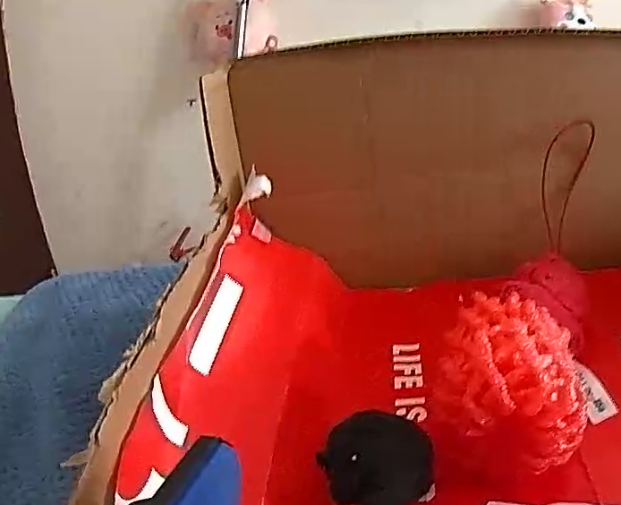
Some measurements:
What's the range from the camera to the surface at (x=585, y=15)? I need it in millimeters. 1027
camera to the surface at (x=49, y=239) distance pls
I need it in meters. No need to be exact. 1.49
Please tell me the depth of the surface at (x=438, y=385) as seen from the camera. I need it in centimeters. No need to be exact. 17
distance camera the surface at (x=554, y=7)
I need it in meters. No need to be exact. 1.04
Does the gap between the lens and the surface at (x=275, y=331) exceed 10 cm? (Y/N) Y
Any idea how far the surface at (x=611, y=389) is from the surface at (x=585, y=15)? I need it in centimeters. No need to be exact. 111
